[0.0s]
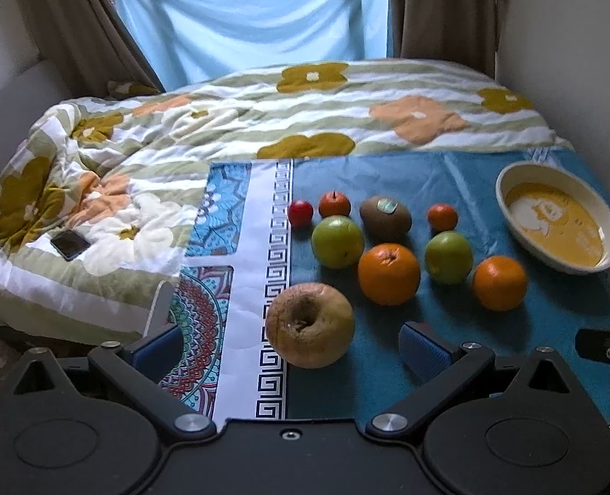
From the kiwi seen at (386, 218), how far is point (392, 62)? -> 45.2 in
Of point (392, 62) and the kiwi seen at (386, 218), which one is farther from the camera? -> point (392, 62)
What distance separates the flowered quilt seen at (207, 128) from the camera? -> 39.6 in
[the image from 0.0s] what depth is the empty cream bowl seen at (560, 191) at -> 15.7 in
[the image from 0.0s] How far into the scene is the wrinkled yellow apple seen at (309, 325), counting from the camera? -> 10.3 in
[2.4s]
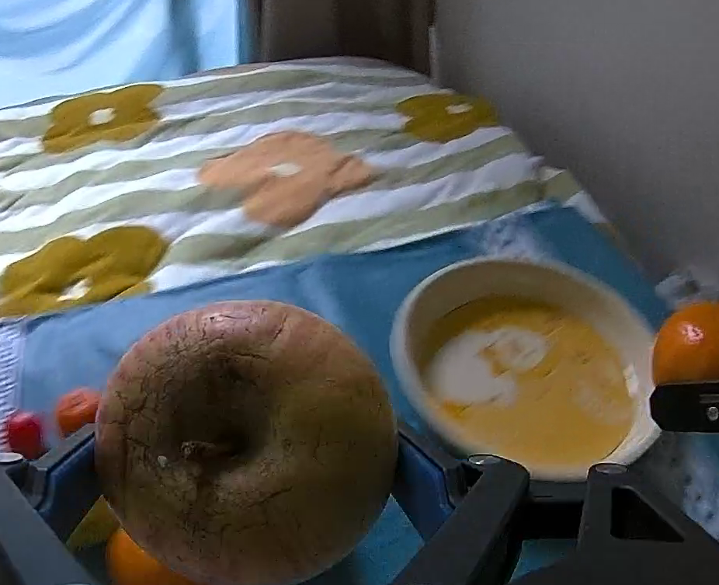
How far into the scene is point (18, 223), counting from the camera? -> 33.6 in
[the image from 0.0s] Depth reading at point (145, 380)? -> 3.0 in
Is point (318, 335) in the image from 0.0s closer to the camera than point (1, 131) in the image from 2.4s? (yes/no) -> yes
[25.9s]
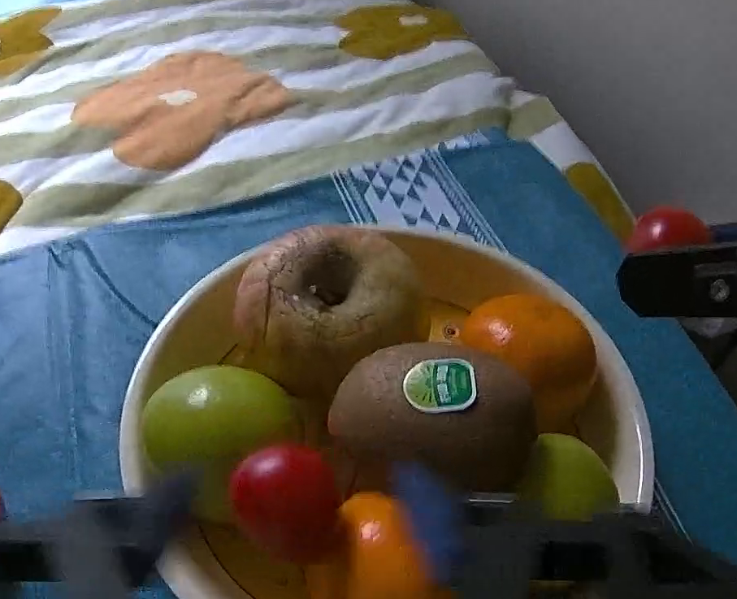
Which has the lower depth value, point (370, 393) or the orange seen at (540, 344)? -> point (370, 393)
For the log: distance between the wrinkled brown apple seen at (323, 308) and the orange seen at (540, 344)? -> 3.3 in
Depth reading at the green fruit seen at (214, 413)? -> 7.4 in
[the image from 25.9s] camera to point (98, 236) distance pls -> 12.4 in
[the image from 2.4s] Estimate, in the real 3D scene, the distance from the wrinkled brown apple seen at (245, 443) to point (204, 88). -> 48.4 in
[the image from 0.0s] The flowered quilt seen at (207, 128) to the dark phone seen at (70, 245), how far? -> 22.1 in
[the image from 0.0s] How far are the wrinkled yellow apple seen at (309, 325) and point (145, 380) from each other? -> 7.6 in
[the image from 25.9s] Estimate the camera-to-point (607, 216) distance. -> 25.0 in
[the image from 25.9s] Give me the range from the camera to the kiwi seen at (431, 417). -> 6.6 in
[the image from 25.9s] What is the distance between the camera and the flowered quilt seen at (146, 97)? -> 30.1 in
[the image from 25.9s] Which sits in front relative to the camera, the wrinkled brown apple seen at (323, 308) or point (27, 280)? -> the wrinkled brown apple seen at (323, 308)
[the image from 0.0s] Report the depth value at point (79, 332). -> 25.3 in
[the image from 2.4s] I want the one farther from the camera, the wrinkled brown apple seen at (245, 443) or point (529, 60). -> point (529, 60)
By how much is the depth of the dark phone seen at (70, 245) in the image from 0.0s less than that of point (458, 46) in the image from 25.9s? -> 5.5 in
